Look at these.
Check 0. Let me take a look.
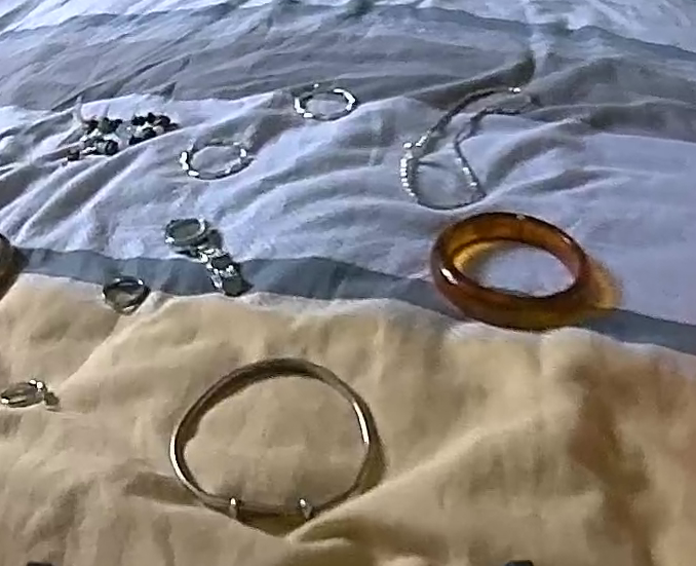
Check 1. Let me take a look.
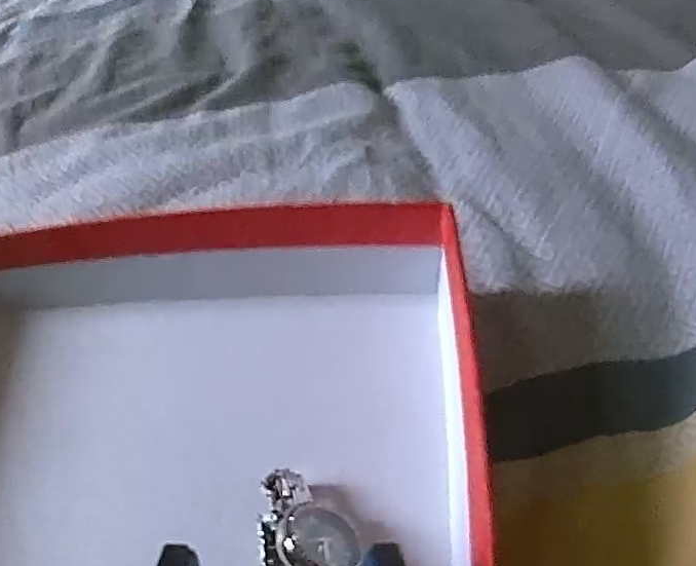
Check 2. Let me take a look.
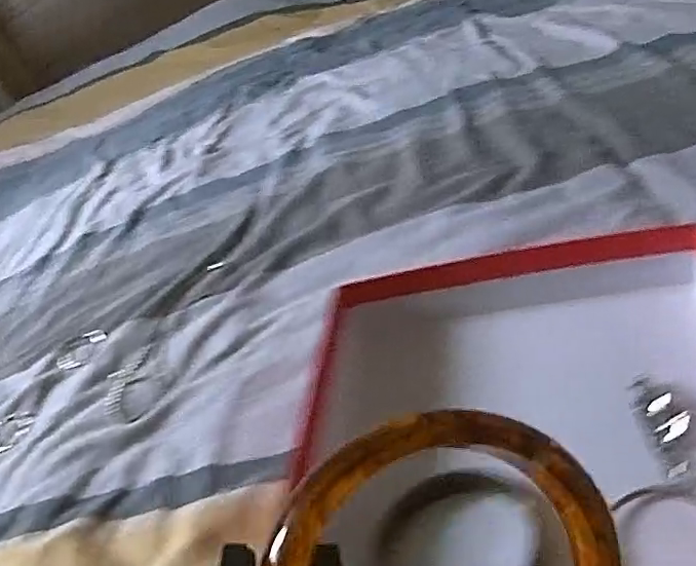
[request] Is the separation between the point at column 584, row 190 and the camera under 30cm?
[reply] no
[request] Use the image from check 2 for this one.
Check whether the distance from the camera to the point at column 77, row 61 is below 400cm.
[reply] yes
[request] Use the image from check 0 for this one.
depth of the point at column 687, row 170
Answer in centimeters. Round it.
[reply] The point at column 687, row 170 lies at roughly 36cm from the camera.
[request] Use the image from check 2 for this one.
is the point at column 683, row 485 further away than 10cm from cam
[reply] yes
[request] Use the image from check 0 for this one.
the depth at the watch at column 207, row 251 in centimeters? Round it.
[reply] The estimated depth of the watch at column 207, row 251 from the camera is 31cm.
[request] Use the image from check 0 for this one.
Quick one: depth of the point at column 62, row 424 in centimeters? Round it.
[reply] Looking through the camera, the point at column 62, row 424 is about 21cm away.
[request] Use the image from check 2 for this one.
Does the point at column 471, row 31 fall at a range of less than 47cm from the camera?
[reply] no
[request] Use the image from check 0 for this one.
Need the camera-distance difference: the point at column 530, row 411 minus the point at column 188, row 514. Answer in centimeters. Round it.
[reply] The extra depth of the point at column 530, row 411 over the point at column 188, row 514 is 4cm.
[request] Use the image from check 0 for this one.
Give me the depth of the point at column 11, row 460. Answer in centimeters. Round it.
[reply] The distance between the lens and the point at column 11, row 460 is 19cm.
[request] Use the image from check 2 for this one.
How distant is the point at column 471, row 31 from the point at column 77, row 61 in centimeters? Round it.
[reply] As the crow flies, the point at column 77, row 61 to the point at column 471, row 31 is 144cm.
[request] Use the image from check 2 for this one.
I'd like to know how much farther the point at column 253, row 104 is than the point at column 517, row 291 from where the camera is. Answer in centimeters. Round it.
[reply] The distance from the camera to the point at column 253, row 104 exceeds that to the point at column 517, row 291 by 63cm.
